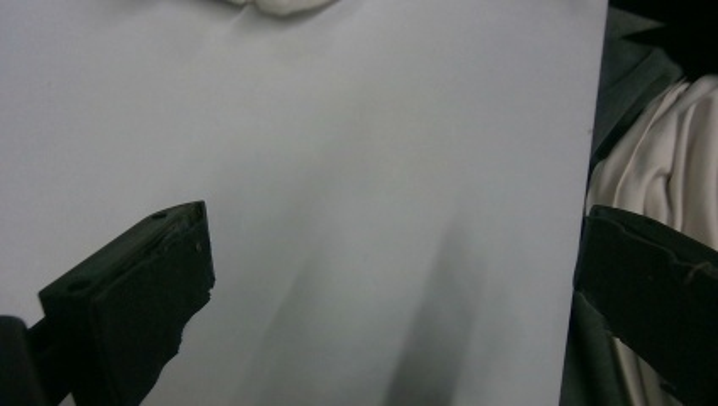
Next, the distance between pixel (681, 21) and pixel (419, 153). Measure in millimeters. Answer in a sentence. Measured point to point, pixel (681, 21) and pixel (419, 153) are 298 mm apart.
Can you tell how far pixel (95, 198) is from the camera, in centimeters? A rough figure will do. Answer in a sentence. From the lens, pixel (95, 198) is about 14 cm away.
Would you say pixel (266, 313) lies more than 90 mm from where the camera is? yes
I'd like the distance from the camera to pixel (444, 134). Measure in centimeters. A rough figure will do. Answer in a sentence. Measured from the camera, pixel (444, 134) is 18 cm away.
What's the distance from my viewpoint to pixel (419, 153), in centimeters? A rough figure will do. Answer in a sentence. The range from the camera to pixel (419, 153) is 17 cm.
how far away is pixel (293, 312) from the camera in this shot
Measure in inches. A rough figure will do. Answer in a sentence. The camera is separated from pixel (293, 312) by 5 in.
